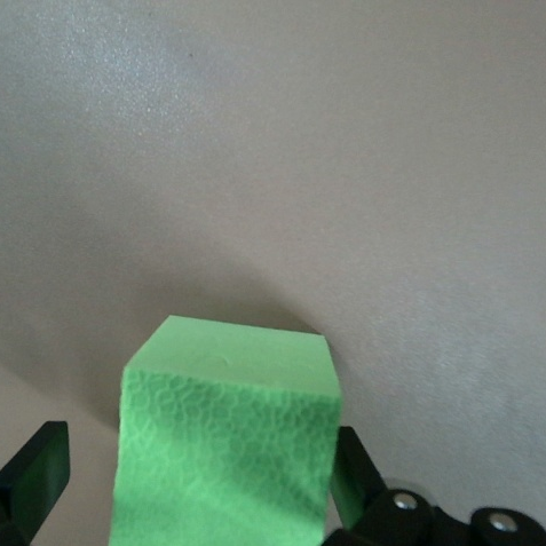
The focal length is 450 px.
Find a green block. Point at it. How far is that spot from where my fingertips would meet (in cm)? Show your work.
Where the fingertips would meet: at (200, 447), depth ~ 16.4 cm
Green block: at (230, 406), depth ~ 11.3 cm
Ahead = object depth - fingertip depth = 11.3 - 16.4 = -5.1 cm
Right of the fingertips ~ 1.1 cm
Down from the fingertips ~ -3.0 cm
Total distance = sqrt(ahead**2 + right**2 + down**2) = sqrt((-5.1)**2 + 1.1**2 + (-3.0)**2) = 6.0 cm
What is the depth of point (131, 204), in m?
0.166
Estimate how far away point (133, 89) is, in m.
0.160
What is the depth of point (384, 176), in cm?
15.9
